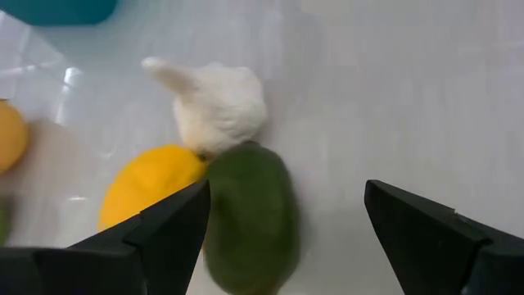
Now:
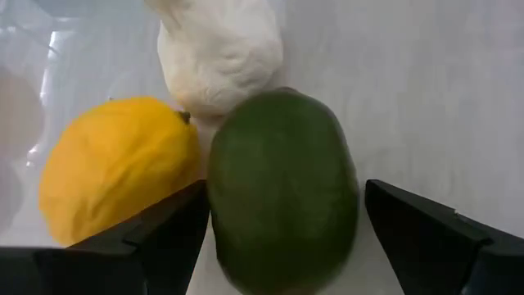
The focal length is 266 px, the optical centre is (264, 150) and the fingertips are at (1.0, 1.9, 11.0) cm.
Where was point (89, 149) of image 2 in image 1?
[138, 187]
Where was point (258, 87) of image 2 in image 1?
[248, 137]
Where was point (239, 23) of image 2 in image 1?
[231, 95]
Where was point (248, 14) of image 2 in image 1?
[238, 88]
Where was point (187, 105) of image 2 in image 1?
[197, 151]
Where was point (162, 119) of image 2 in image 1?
[186, 162]
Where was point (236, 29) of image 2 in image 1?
[229, 101]
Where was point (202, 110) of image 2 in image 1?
[208, 155]
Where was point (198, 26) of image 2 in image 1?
[203, 101]
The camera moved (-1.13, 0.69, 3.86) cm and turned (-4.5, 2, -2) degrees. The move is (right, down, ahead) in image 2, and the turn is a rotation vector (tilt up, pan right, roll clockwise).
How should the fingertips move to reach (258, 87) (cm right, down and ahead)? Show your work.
Match in image 1: (248, 137)
Lens distortion: small
Without the rotation = (248, 137) rotated by (4.5, -2, 2) degrees = (239, 115)
Shift in y = 115 - 87 = 28 px
Pixels from centre = 115 - 150 = -35 px
Depth = (focal length * move down - pixels from centre * move ahead) / shift = (266 * 0.69 - (-35) * 3.86) / 28 = (183.54 - (-135.1)) / 28 = 318.64 / 28 = 11.4 cm
Right of the camera = (x - centre x) * depth / focal length = (258 - 264) * 11.4 / 266 = -0.3 cm
Down from the camera = (y - centre y) * depth / focal length = (87 - 150) * 11.4 / 266 = -2.7 cm
From the fingertips = (right, down, depth) - fingertips = (-0.3, -2.7, 11.4) - (1.0, 1.9, 11.0) = (-1.3, -4.6, 0.4) cm
Is that point where the fingertips would close? no
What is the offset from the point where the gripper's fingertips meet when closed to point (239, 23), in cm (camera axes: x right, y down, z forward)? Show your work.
Match in image 1: (231, 95)
Lens distortion: small
Without the rotation = (231, 95) rotated by (4.5, -2, 2) degrees = (223, 71)
Shift in y = 71 - 23 = 48 px
Pixels from centre = 71 - 150 = -79 px
Depth = (focal length * move down - pixels from centre * move ahead) / shift = (266 * 0.69 - (-79) * 3.86) / 48 = (183.54 - (-304.94)) / 48 = 488.48 / 48 = 10.2 cm
Right of the camera = (x - centre x) * depth / focal length = (239 - 264) * 10.2 / 266 = -1.0 cm
Down from the camera = (y - centre y) * depth / focal length = (23 - 150) * 10.2 / 266 = -4.9 cm
From the fingertips = (right, down, depth) - fingertips = (-1.0, -4.9, 10.2) - (1.0, 1.9, 11.0) = (-2.0, -6.8, -0.8) cm
Is that point where the fingertips would close? no
